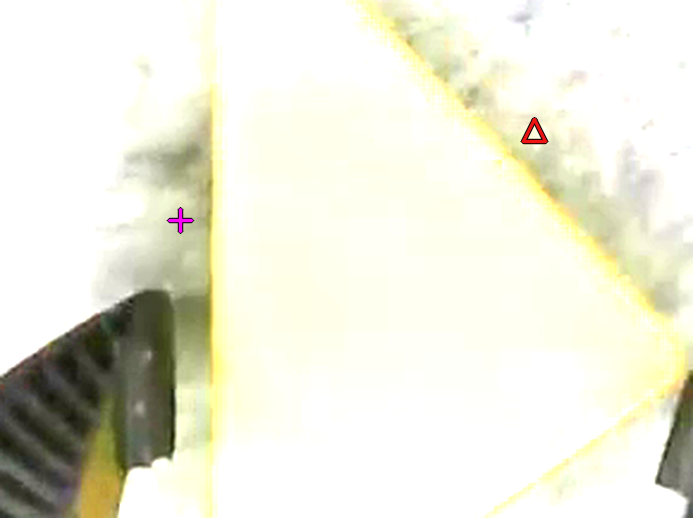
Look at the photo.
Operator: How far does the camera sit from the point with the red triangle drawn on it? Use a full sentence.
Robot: The camera's distance to the point with the red triangle drawn on it comes out to 4.5 in.
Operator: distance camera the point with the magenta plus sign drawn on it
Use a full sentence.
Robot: In camera coordinates, the point with the magenta plus sign drawn on it has a depth of 4.6 in.
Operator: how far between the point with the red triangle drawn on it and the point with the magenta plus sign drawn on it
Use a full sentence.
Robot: The direct distance between the point with the red triangle drawn on it and the point with the magenta plus sign drawn on it works out to 1.5 in.
